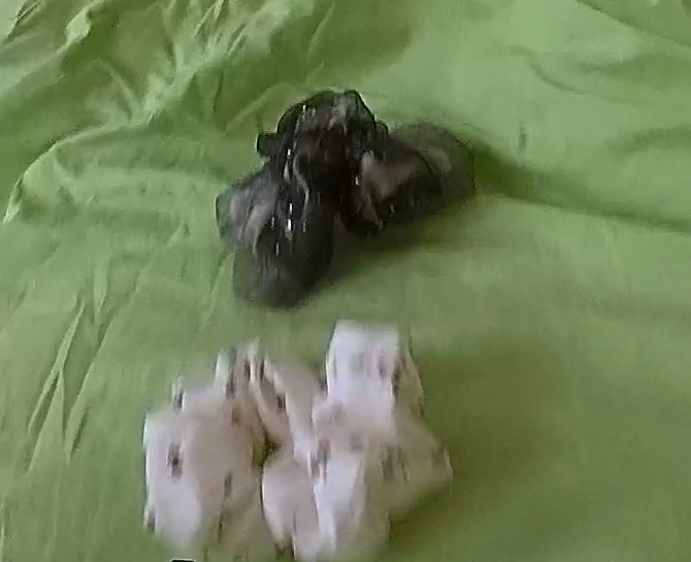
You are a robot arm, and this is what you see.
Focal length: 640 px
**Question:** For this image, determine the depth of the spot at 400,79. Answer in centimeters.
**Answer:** 32.6 centimeters.

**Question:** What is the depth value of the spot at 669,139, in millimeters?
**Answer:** 224 millimeters.

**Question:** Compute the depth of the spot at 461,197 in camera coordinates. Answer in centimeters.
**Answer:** 26.2 centimeters.

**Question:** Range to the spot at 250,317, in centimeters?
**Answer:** 25.8 centimeters.

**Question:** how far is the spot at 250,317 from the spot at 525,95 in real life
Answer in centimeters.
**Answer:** 15.4 centimeters.

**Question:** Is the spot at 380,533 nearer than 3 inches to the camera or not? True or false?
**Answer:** False.

